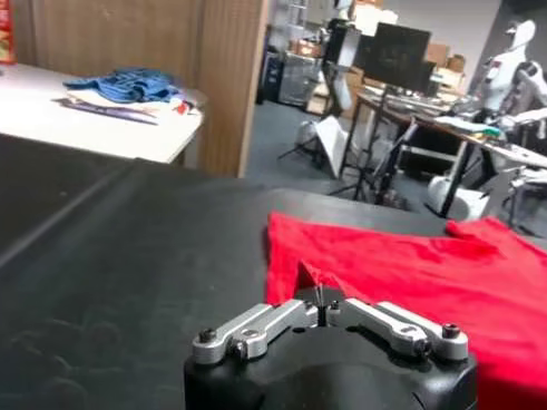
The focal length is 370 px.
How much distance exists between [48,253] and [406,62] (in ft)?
6.909

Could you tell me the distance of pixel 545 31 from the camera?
534.8 cm

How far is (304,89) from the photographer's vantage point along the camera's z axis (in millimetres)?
5924

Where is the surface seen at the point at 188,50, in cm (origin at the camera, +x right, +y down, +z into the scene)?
(-29.0, -53.4, 129.4)

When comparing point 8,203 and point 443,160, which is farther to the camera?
point 443,160

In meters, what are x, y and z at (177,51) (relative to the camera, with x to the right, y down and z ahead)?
(-0.327, -0.528, 1.289)

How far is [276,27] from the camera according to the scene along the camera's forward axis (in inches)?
249.79

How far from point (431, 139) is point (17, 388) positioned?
160.90 inches

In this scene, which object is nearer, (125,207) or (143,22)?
(125,207)

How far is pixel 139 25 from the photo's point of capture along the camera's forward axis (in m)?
1.228

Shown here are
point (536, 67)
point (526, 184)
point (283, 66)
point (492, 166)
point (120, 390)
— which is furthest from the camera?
point (283, 66)

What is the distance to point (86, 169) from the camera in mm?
538

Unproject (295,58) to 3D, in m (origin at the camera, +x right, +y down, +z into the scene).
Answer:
(0.373, -2.382, 5.939)

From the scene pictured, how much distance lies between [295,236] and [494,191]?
1611 mm

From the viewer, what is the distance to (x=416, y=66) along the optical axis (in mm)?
1998

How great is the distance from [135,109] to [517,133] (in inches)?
104.10

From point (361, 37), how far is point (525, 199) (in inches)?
81.52

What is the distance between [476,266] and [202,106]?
834mm

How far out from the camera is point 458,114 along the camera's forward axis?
9.452 ft

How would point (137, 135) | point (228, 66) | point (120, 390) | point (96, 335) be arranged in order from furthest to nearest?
point (228, 66) → point (137, 135) → point (96, 335) → point (120, 390)

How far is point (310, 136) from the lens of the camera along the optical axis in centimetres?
373.8

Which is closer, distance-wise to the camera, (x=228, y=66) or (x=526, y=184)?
(x=228, y=66)

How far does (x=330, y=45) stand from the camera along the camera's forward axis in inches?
113.37
